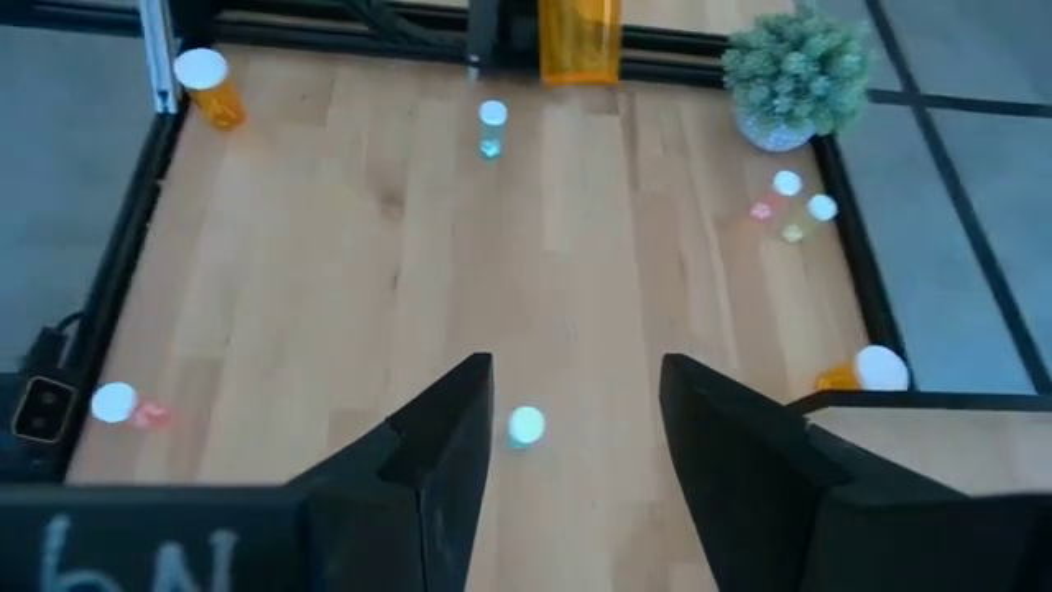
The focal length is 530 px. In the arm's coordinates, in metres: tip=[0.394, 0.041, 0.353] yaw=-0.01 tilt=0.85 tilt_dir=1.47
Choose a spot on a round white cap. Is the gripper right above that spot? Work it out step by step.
Round white cap: pixel (115, 400)
Where the gripper would land: (492, 529)
Error right in the picture ~ -0.275 m
Error up in the picture ~ 0.074 m
Picture right, in the arm's axes = (cos(yaw), sin(yaw)) = (cos(-0.01), sin(-0.01)) = (1.000, -0.010)
Picture up, in the arm's axes = (-sin(yaw), cos(yaw)) = (0.010, 1.000)
Move = error right * picture right + error up * picture up = -0.275 * (1.000, -0.010) + 0.074 * (0.010, 1.000) = (-0.274, 0.077) m
Goal = tip + move = (0.394, 0.041) + (-0.274, 0.077) = (0.120, 0.118) m
Distance to move = sqrt((-0.274)**2 + 0.077**2) = 0.285 m
Lined up (within 0.02 m)? 0.285 >= 0.02, so no
